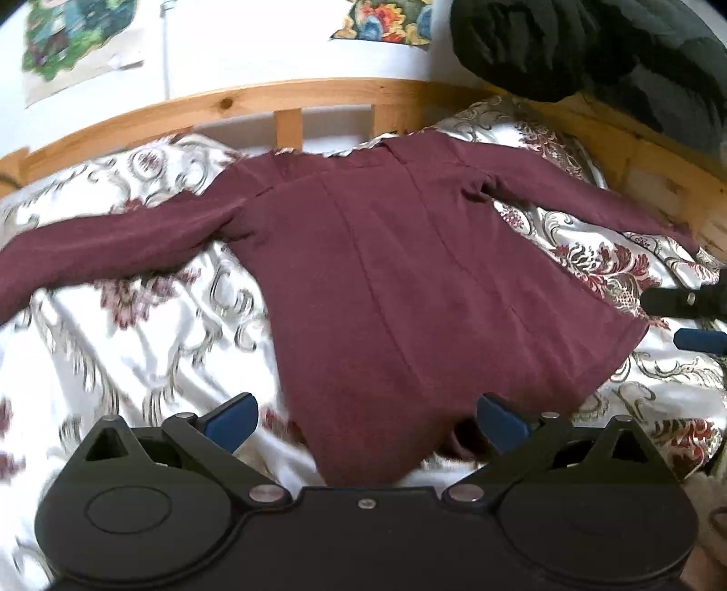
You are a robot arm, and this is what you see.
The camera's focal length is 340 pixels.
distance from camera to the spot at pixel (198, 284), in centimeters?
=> 33.2 centimeters.
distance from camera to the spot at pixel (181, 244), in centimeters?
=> 31.8 centimeters.
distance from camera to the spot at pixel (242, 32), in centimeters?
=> 42.3 centimeters.
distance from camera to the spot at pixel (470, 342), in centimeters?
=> 29.1 centimeters.
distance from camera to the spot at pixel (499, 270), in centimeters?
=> 36.5 centimeters.
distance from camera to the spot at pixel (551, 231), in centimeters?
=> 43.0 centimeters.
